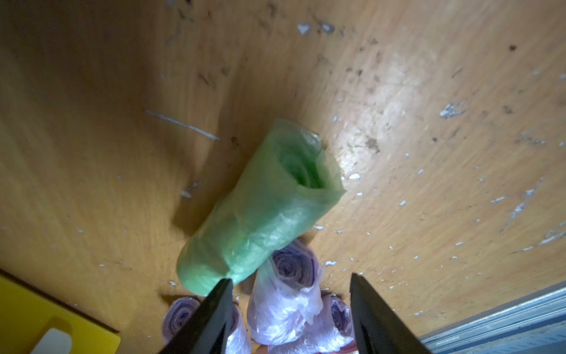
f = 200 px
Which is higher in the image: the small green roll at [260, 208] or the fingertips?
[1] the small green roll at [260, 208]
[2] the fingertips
1
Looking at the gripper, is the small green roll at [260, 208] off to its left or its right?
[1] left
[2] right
1
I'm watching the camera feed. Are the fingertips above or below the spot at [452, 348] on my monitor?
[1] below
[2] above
2
